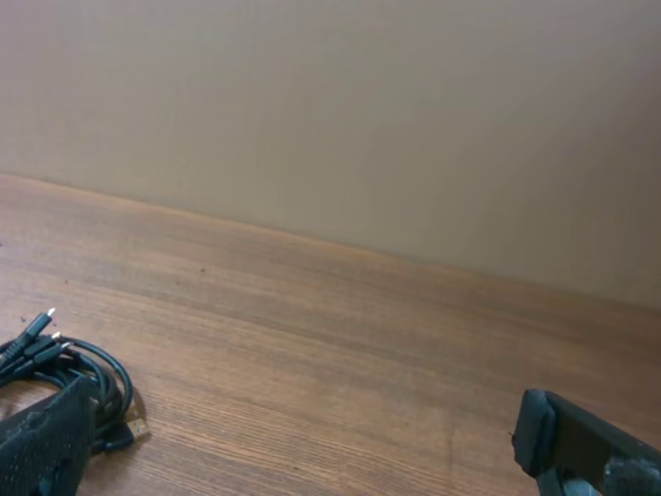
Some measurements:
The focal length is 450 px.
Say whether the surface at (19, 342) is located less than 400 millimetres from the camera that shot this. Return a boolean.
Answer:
True
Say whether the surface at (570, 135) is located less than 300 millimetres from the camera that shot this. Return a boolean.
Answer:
False
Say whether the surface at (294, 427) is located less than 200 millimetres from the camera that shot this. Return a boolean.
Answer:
False
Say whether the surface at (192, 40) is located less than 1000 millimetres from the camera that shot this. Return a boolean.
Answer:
True
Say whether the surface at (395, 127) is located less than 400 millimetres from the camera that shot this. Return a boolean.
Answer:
False
